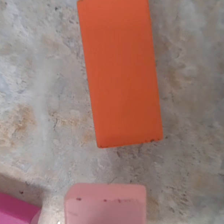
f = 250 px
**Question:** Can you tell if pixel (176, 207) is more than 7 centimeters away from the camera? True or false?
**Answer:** True.

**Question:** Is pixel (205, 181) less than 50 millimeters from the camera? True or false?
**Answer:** False.

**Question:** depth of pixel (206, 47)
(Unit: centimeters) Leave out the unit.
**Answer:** 11.7

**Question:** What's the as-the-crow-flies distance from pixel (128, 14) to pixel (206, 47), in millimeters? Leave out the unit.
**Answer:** 40

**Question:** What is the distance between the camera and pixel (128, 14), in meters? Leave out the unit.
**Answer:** 0.105

